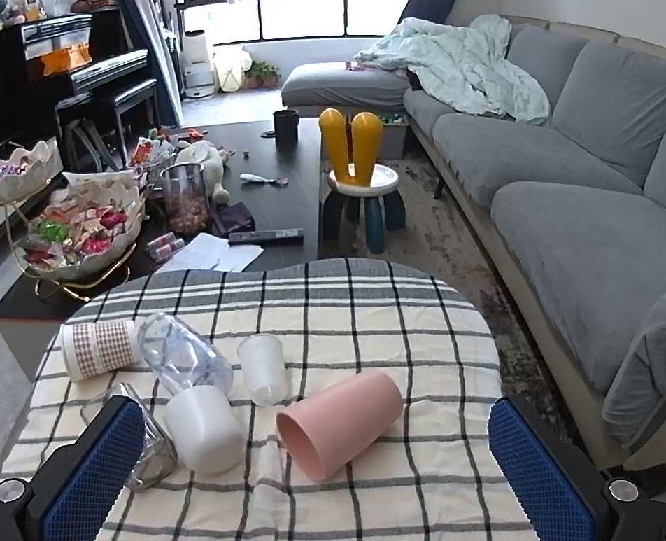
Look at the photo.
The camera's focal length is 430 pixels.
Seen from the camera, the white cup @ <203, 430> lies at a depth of 0.35 m.
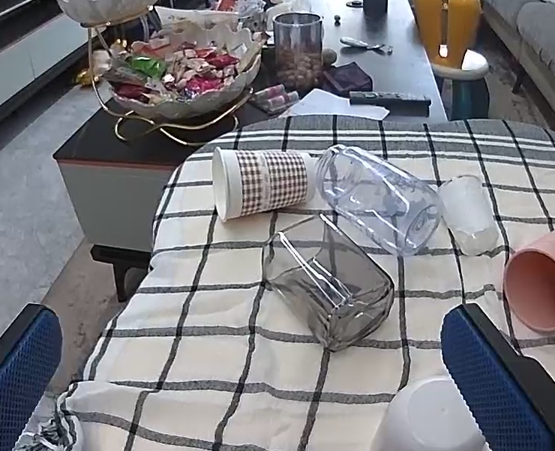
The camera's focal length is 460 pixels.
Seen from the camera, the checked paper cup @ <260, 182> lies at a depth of 0.43 m.
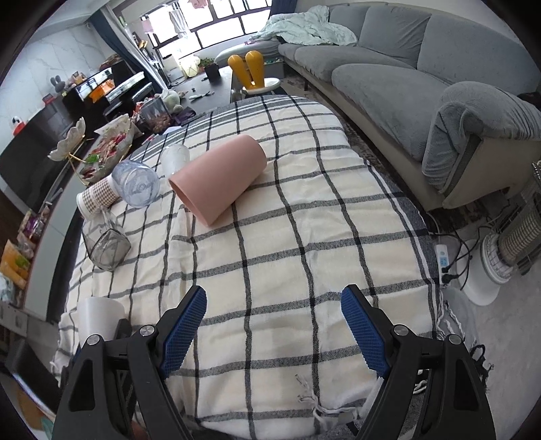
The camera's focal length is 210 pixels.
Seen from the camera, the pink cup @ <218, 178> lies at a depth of 0.21 m.
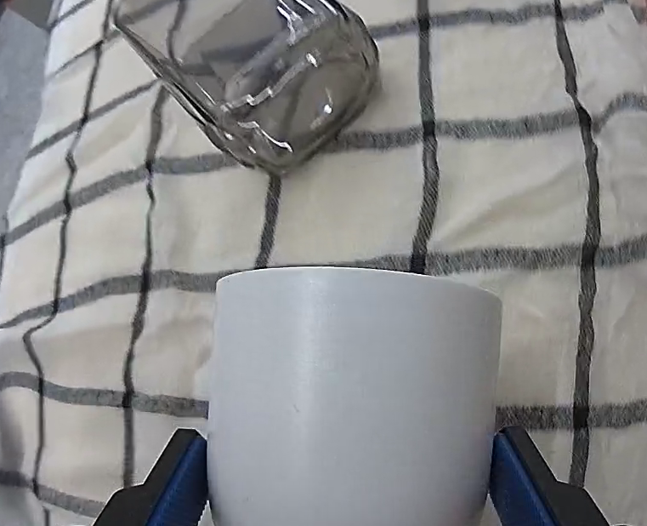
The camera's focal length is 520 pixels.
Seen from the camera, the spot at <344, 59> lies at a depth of 0.16 m.
